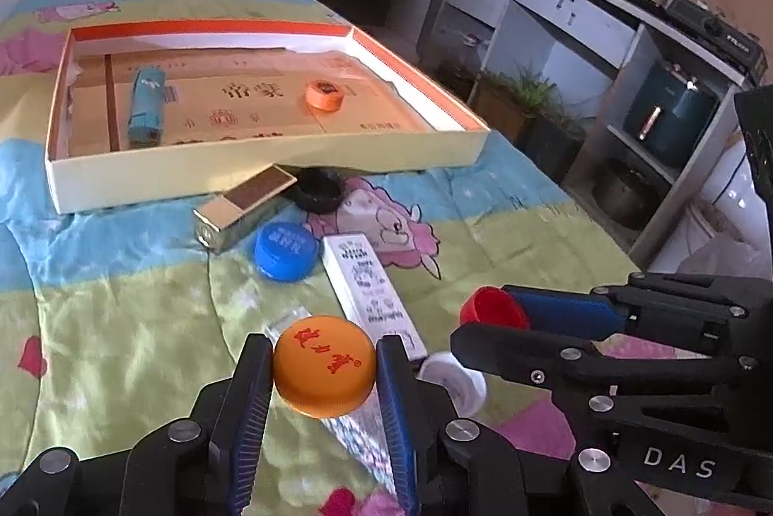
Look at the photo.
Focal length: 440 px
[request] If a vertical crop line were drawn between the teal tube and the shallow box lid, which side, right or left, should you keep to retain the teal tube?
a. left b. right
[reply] a
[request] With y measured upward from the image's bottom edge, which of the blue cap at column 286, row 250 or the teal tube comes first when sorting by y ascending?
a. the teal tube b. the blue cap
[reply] b
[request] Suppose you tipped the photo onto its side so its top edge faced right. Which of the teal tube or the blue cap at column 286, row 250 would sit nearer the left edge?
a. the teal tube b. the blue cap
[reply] b
